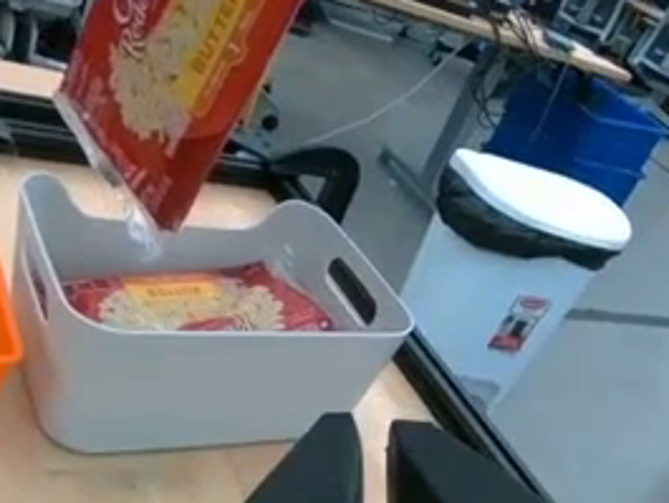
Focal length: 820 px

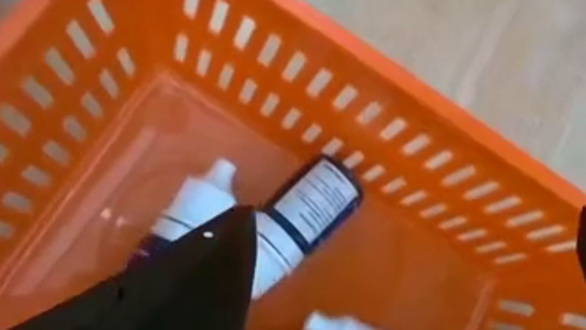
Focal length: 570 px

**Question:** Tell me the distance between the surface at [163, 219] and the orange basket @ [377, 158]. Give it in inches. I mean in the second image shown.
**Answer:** 2 inches

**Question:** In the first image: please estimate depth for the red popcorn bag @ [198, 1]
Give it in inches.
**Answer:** 12 inches

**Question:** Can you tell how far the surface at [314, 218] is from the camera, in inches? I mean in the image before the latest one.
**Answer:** 20 inches

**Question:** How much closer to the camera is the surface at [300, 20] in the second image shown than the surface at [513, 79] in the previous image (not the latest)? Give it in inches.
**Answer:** 120 inches

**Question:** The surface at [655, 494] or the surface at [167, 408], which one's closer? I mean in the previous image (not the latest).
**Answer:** The surface at [167, 408]

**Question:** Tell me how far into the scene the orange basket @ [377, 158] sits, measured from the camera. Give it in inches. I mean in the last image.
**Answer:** 6 inches

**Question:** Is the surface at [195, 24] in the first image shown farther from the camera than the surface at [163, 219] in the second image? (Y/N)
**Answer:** Y

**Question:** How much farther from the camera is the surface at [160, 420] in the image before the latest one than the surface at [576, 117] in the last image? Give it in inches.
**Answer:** 7 inches

